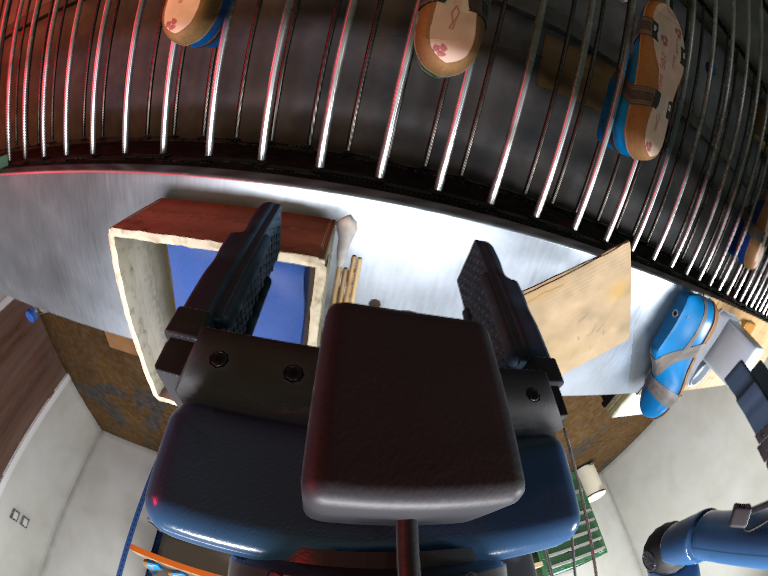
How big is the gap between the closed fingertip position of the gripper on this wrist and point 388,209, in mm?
142

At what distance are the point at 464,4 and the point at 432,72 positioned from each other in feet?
0.27

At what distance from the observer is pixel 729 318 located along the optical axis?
0.36 m

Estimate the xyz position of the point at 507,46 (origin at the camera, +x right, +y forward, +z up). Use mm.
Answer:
(254, 491, 497)

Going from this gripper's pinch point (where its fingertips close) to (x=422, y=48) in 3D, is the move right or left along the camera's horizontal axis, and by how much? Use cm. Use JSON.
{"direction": "right", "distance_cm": 4.1}

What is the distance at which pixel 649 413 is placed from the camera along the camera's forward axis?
40.6 centimetres

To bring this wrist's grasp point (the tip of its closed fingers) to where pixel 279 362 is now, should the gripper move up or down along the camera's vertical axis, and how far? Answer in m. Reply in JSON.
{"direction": "down", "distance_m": 0.039}

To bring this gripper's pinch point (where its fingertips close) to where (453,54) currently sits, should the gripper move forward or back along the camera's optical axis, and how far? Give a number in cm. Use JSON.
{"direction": "forward", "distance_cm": 8.2}

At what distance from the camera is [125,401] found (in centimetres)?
162.7

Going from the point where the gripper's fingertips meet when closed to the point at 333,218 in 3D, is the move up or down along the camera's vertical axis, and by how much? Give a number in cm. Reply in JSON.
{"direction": "up", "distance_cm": 4.3}

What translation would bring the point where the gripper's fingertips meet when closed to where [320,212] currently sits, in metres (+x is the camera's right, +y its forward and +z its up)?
(-0.055, 0.130, 0.048)

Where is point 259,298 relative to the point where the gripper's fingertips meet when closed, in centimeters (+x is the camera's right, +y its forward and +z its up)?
(-4.7, -3.2, -2.6)

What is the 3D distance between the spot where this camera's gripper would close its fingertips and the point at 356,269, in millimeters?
159

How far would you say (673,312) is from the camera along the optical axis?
1.173ft

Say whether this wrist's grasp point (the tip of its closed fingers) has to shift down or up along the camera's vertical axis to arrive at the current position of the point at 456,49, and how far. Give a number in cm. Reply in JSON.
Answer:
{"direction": "up", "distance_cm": 20.2}

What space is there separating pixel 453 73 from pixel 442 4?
0.07 metres

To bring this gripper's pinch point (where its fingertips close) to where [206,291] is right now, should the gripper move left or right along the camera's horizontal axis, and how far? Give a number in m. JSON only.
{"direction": "left", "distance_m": 0.052}

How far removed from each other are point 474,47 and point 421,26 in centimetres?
5.5

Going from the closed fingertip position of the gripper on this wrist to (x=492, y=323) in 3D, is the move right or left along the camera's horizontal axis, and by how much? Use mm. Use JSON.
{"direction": "right", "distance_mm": 48}

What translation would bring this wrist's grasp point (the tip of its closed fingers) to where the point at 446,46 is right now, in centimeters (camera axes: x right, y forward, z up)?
(6.3, 7.9, 20.4)
